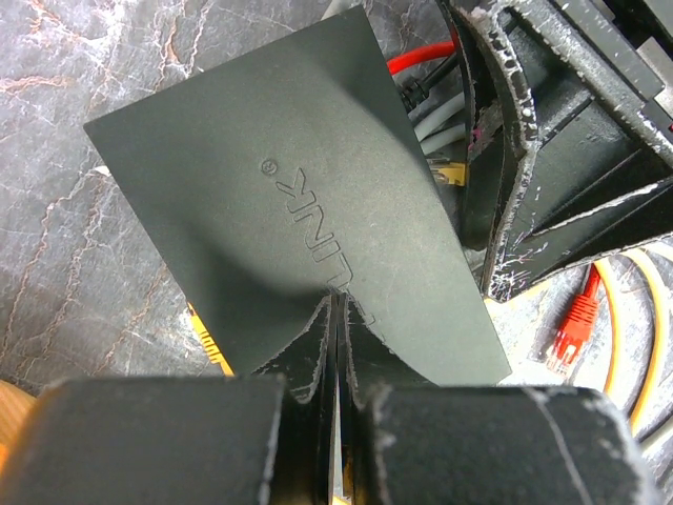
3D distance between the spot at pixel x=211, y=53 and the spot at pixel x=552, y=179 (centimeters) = 13.9
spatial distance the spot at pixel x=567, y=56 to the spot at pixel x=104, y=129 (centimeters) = 13.1
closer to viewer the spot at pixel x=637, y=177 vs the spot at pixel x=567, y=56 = spot at pixel x=567, y=56
